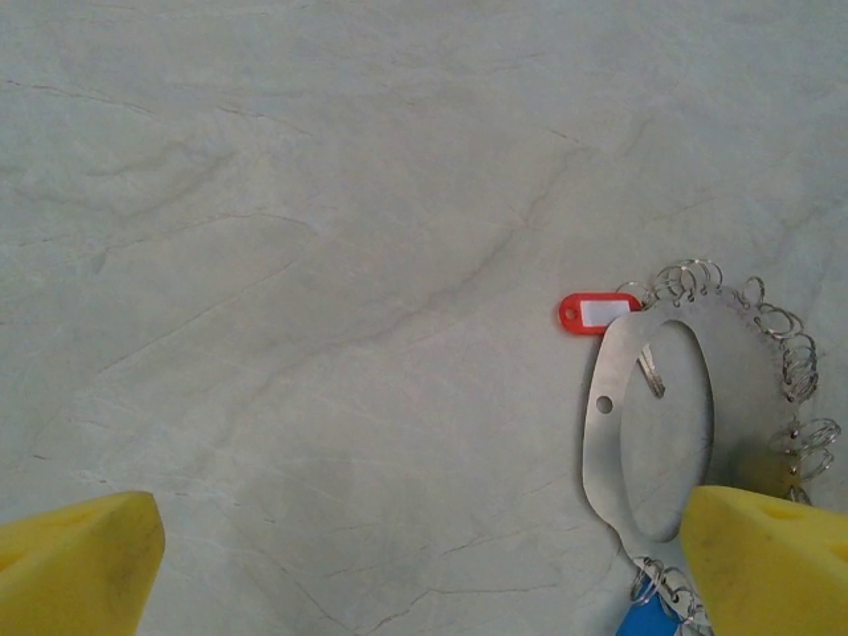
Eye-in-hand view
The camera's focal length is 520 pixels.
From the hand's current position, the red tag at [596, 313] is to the right.
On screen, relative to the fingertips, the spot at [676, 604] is lower.
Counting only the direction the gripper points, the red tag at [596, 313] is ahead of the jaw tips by 18cm.
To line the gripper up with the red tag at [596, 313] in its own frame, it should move 10cm right and 5cm down.
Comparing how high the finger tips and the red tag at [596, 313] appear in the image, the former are lower.
